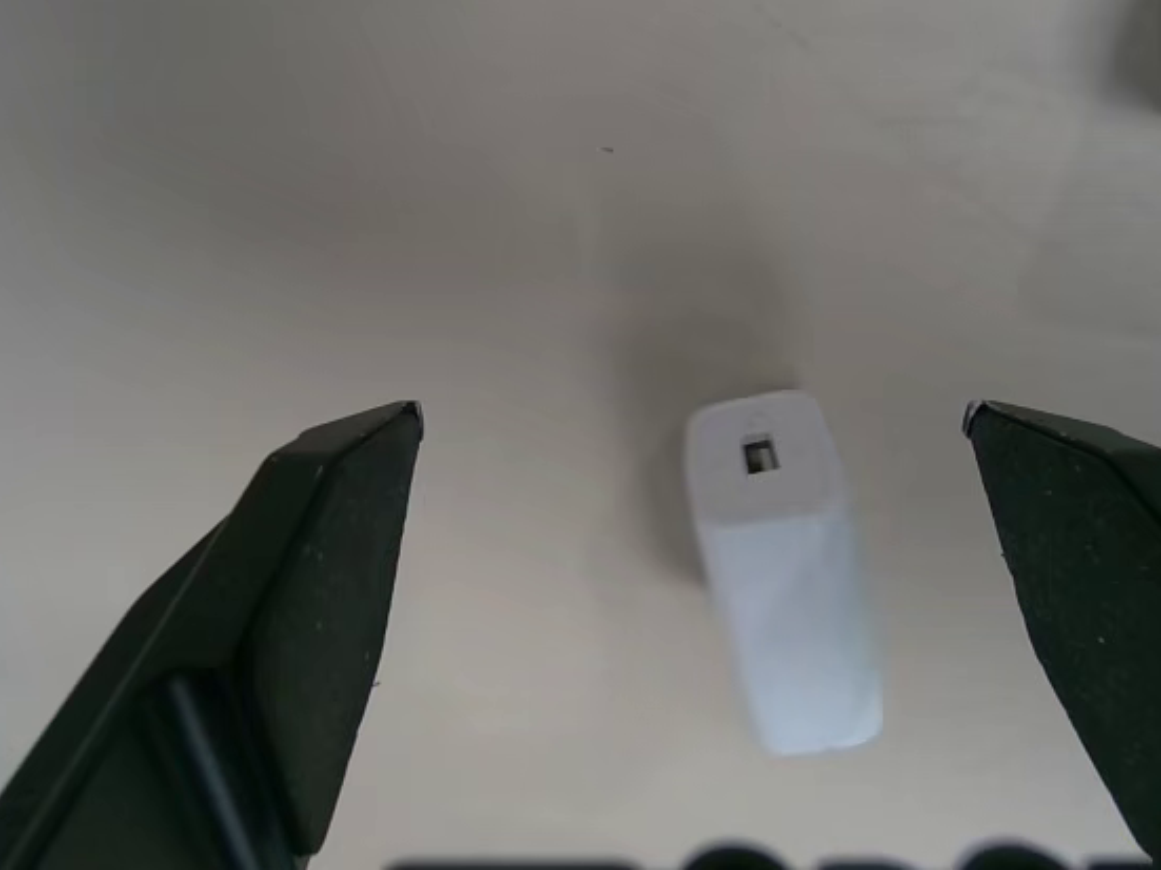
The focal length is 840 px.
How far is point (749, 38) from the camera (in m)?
0.117
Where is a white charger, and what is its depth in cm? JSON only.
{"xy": [780, 565], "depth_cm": 11.9}
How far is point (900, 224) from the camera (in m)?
0.127
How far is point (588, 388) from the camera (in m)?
0.142
